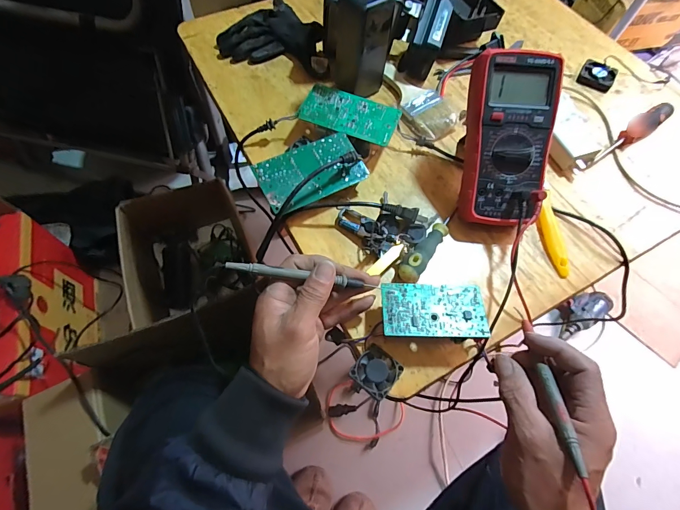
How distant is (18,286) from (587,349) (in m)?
1.244

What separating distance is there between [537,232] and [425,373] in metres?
0.224

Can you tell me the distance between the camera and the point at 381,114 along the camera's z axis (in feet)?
1.522

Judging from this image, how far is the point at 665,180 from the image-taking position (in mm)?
476

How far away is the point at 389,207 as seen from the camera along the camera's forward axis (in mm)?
413

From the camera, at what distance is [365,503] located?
72.6cm

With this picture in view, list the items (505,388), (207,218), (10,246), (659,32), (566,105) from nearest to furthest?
1. (505,388)
2. (566,105)
3. (10,246)
4. (207,218)
5. (659,32)

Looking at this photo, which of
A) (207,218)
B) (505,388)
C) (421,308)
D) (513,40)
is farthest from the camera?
(207,218)

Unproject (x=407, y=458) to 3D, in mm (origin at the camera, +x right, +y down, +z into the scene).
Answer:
(147, 443, 786)

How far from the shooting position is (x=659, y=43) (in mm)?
1159

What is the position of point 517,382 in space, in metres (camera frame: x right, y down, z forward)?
(0.143, 0.103, 0.291)

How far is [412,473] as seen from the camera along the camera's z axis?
77.3cm

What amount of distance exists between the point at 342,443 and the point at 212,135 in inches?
31.13

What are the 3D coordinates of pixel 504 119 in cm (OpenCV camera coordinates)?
(17.6, -14.6, 38.9)

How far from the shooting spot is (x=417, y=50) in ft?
1.649

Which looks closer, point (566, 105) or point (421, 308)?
point (421, 308)

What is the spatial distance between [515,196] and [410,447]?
0.630 metres

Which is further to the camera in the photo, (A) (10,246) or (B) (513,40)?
(A) (10,246)

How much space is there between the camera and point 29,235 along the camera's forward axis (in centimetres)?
71.7

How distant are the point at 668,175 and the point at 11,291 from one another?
3.293ft

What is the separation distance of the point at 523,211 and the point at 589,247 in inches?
4.59

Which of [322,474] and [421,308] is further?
[322,474]

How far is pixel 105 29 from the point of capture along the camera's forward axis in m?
0.637
